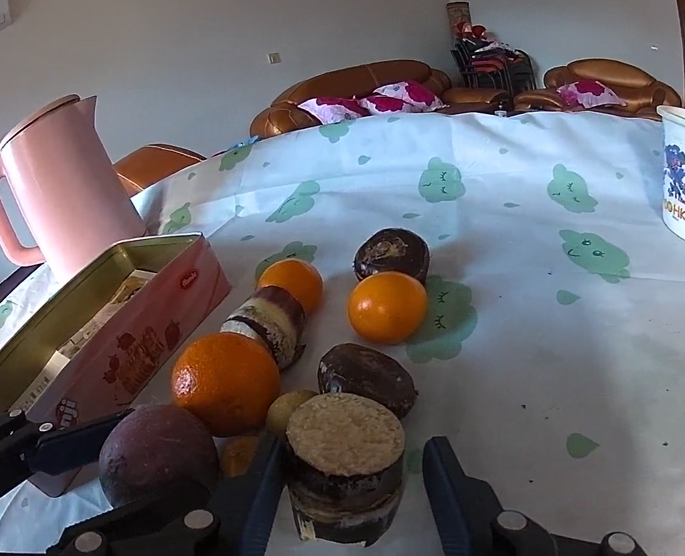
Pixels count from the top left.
Calculate the distance from the sliced roll at (270, 321) to the pink kettle at (60, 199). (in mm)
About 348 mm.

Give me the depth of the tablecloth at (597, 386). (in mm)
About 132 mm.

Less than 200 mm from the camera: is that where the pink kettle at (60, 199) is?
No.

Can you tell if the sliced roll at (270, 321) is more than 90 mm away from the camera?
Yes.

What is the distance between the camera and pixel (230, 382)? (in mm)
About 145 mm.

What's the spatial distance between pixel (230, 382) and the tablecloth at (597, 386)? (in mm)
About 155 mm.

Estimate the true distance between pixel (118, 298) and pixel (388, 43). (in mm)
About 3776 mm.

I'm trying to figure out if pixel (162, 537) or pixel (118, 298) is closer to the camera. Which?
Pixel (162, 537).

